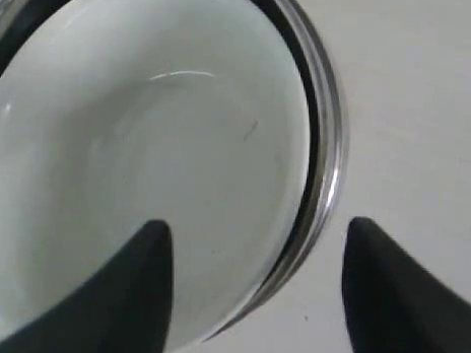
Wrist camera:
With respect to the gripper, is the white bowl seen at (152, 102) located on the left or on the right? left
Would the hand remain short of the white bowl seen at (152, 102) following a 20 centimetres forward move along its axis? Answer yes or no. no
